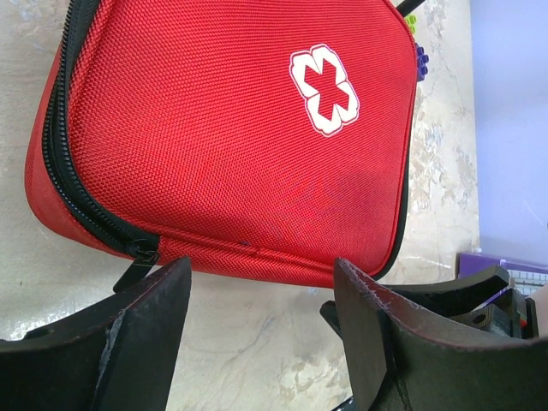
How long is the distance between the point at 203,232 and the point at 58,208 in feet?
0.20

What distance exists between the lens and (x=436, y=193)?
574 millimetres

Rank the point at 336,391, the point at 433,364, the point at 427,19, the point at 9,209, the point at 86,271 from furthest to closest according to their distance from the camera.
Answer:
the point at 427,19 → the point at 336,391 → the point at 86,271 → the point at 9,209 → the point at 433,364

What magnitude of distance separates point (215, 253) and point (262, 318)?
0.16 meters

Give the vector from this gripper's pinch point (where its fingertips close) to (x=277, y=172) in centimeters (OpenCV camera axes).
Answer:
(0.7, -4.4, 3.8)

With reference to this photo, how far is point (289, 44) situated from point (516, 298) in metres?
0.21

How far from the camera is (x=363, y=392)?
100 millimetres

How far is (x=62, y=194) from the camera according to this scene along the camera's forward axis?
0.12 meters

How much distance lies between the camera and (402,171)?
27.7 centimetres

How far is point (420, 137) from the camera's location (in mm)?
535

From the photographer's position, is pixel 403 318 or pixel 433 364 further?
pixel 403 318

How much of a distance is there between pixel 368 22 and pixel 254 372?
0.30m

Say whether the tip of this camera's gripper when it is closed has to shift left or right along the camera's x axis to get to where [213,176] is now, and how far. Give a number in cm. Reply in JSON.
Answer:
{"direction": "left", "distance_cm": 2.3}

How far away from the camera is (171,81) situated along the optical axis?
5.80 inches

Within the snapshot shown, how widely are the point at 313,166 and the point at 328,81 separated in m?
0.06

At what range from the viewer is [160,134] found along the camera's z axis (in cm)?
14.3

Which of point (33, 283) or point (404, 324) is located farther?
point (33, 283)

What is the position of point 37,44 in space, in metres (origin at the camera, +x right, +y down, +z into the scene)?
(-0.140, -0.095, 0.192)

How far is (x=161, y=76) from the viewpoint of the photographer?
0.14 meters

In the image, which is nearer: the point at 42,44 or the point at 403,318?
the point at 403,318

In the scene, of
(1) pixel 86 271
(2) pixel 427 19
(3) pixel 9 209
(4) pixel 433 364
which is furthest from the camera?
(2) pixel 427 19

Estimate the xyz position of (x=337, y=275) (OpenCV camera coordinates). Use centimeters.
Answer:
(2.4, 2.8, 14.0)

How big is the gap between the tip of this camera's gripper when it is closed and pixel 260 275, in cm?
4.3

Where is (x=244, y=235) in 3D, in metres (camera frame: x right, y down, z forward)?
(-0.019, 0.015, 0.178)

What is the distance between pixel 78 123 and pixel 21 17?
12.2 cm

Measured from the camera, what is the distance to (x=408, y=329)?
2.82 inches

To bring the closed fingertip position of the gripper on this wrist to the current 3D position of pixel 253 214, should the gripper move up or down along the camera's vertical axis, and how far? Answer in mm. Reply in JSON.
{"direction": "up", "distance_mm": 21}
